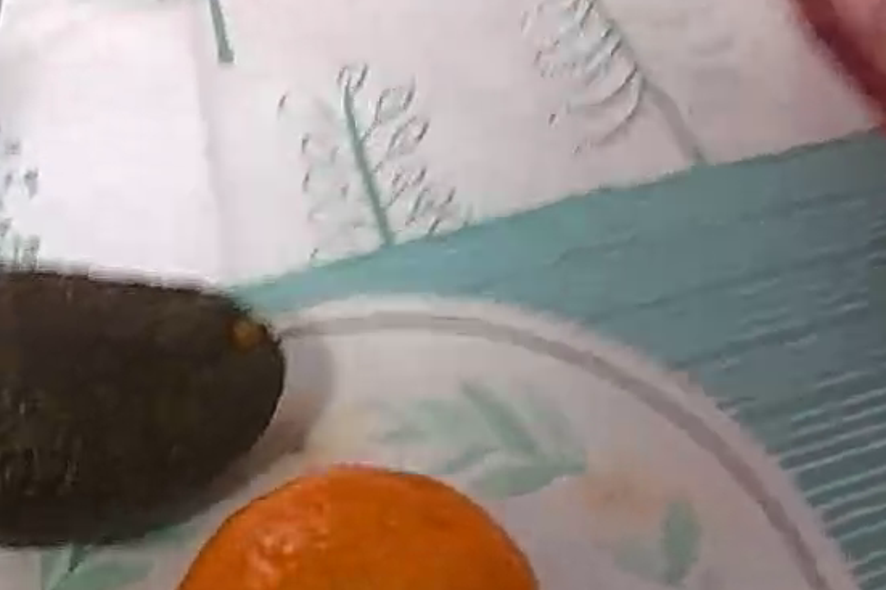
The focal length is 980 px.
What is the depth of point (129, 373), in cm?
17.6
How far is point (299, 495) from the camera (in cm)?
11.2
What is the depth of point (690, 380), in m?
0.199
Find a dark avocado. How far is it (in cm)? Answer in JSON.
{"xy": [45, 409], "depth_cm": 17.0}
